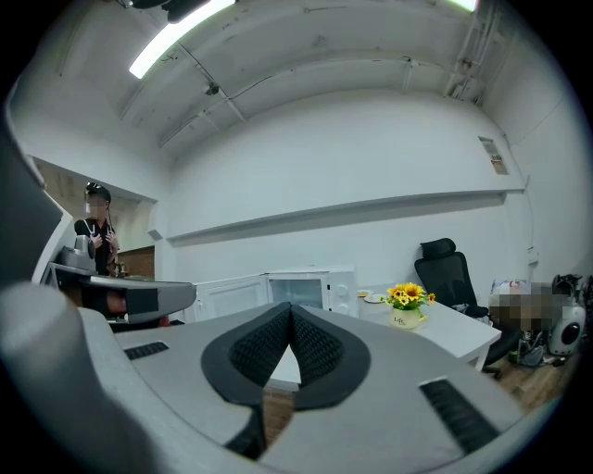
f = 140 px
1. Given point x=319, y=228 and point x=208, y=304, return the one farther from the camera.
point x=319, y=228
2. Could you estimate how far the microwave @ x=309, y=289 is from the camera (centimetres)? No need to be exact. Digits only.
86
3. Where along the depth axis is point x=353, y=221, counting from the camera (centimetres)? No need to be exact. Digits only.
122
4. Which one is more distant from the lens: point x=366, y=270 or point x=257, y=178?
point x=257, y=178
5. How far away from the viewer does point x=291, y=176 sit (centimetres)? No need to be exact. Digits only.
129
